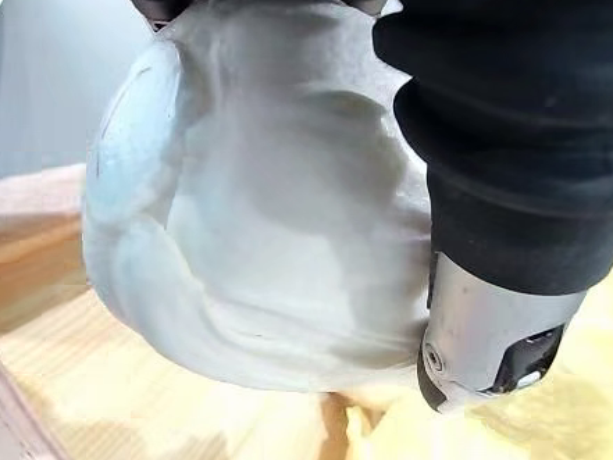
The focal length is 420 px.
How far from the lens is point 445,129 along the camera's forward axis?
0.07 metres

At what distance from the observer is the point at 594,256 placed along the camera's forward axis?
7.5 cm

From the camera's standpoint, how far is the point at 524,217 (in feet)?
0.23

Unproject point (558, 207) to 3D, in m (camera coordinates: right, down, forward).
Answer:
(0.040, -0.003, 0.065)

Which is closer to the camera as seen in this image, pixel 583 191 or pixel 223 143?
pixel 583 191

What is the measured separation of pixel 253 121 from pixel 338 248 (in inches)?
1.32

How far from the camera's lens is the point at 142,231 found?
9.7 centimetres

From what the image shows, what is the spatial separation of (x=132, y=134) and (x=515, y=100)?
0.265 ft

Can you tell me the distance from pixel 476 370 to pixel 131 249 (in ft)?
0.26

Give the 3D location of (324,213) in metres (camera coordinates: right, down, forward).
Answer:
(0.004, -0.004, 0.092)

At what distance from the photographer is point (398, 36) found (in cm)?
6.4

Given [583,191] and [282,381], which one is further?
[282,381]

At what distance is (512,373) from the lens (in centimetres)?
8.4

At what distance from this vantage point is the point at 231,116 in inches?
3.70

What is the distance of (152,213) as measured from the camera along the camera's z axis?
0.10 meters

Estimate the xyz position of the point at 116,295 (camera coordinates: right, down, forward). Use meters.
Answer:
(-0.045, 0.016, 0.102)

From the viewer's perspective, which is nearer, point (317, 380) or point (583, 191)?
point (583, 191)

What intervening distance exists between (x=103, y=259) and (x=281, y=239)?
0.04 meters

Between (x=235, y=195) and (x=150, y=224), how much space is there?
2.2cm

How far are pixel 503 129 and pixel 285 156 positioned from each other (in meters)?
0.04

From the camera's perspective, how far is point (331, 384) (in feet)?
0.34
